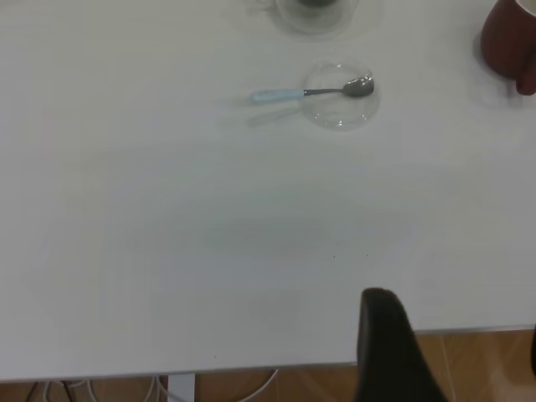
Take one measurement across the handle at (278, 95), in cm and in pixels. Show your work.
True size ≈ 5.7 cm
Endpoints: (251, 97), (303, 94)
Size in pixels = sqrt((303 - 251)^2 + (97 - 94)^2) = 52 px
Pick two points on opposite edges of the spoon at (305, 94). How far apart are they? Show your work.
True size ≈ 13.2 cm
Endpoints: (253, 102), (374, 85)
Size in pixels = sqrt((374 - 253)^2 + (102 - 85)^2) = 122 px
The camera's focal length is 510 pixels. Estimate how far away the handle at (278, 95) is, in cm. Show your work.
Distance = focal length * true size / size in pixels = 510 * 5.7 / 52 = 55.9 cm
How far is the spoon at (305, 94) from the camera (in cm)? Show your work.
Distance = focal length * true size / size in pixels = 510 * 13.2 / 122 = 55.2 cm
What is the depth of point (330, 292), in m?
0.470
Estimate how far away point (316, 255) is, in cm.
48.6
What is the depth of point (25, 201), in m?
0.509
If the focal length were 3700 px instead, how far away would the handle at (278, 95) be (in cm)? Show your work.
Distance = focal length * true size / size in pixels = 3700 * 5.7 / 52 = 405.6 cm
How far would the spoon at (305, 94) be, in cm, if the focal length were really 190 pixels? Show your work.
Distance = focal length * true size / size in pixels = 190 * 13.2 / 122 = 20.6 cm
